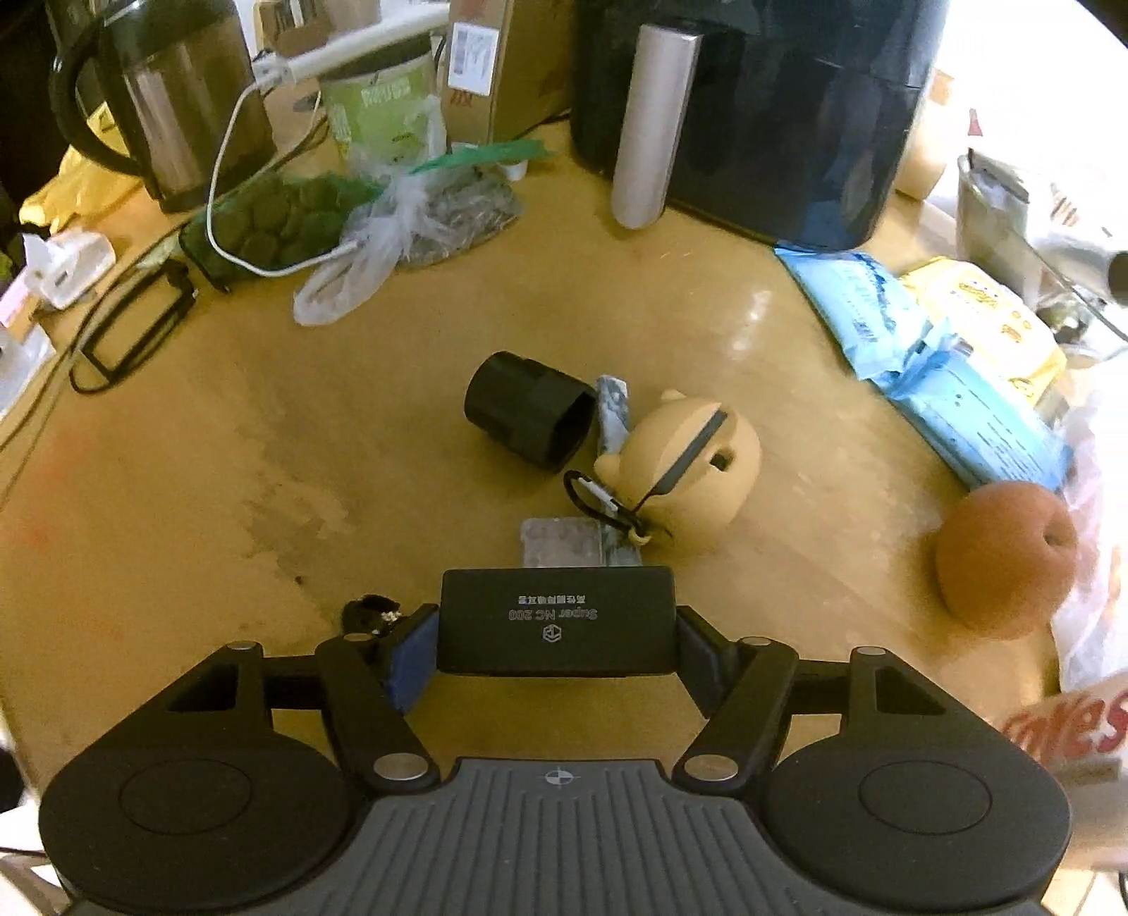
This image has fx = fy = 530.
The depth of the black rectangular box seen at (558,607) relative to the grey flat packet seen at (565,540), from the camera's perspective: closer.
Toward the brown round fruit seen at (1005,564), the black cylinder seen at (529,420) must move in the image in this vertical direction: down.
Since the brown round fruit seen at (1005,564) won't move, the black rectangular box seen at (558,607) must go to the right in the image to meet it.
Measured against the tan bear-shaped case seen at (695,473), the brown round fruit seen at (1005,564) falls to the right in the image.
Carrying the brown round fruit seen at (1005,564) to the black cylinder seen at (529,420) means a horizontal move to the left in the frame.
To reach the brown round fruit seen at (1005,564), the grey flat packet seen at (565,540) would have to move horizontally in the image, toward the right.
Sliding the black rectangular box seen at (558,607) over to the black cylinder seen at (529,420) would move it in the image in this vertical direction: up.
